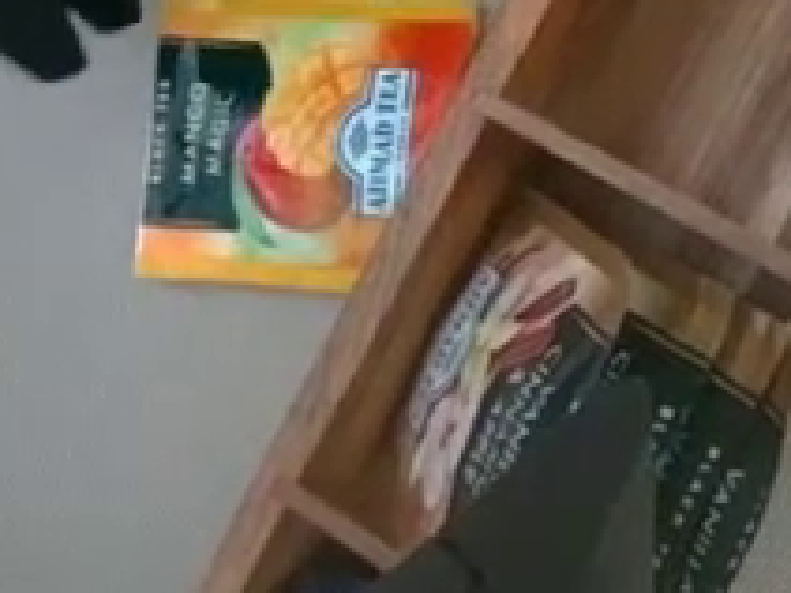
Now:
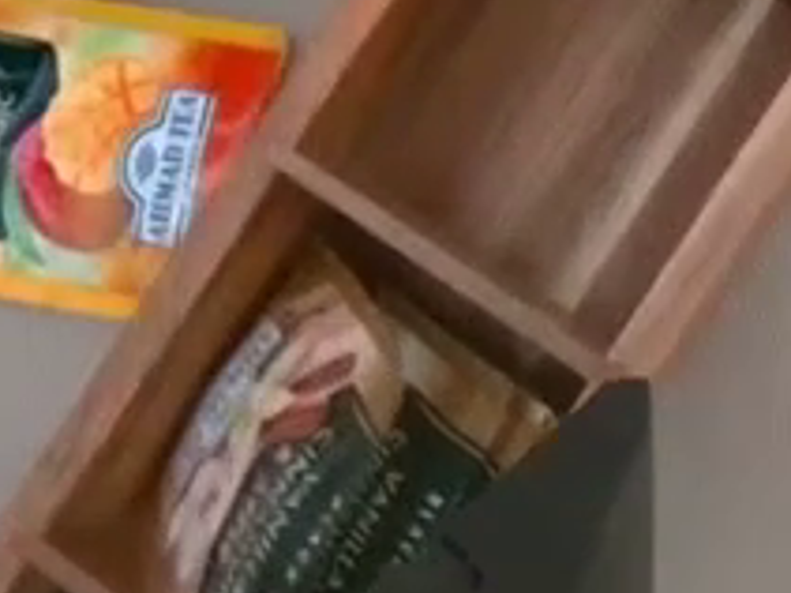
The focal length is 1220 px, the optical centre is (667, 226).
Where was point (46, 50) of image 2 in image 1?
[257, 50]
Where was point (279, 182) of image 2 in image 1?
[489, 128]
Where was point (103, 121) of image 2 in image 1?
[315, 108]
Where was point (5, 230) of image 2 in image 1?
[238, 221]
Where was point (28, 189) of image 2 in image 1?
[254, 180]
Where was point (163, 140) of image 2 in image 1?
[372, 117]
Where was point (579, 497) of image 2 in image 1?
on the gripper
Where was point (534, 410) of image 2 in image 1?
[756, 319]
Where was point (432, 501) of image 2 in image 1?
[664, 413]
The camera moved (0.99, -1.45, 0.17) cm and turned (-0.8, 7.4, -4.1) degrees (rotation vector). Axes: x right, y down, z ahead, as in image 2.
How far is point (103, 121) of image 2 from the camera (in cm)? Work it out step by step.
In image 1: (315, 108)
Lens distortion: small
With the camera's turn undone = (315, 108) rotated by (0.8, -7.4, 4.1) degrees = (147, 53)
Disparity in y = 53 - 121 = -68 px
Pixels from centre = 53 - 226 = -173 px
Depth = (focal length * move down - pixels from centre * move ahead) / disparity = (1220 * (-1.45) - (-173) * 0.17) / (-68) = (-1769 - (-29.41)) / (-68) = -1739.59 / (-68) = 25.6 cm
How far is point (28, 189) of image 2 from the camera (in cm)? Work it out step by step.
In image 1: (254, 180)
Lens distortion: small
With the camera's turn undone = (254, 180) rotated by (0.8, -7.4, 4.1) degrees = (74, 123)
Disparity in y = 123 - 189 = -66 px
Pixels from centre = 123 - 226 = -103 px
Depth = (focal length * move down - pixels from centre * move ahead) / disparity = (1220 * (-1.45) - (-103) * 0.17) / (-66) = (-1769 - (-17.51)) / (-66) = -1751.49 / (-66) = 26.5 cm
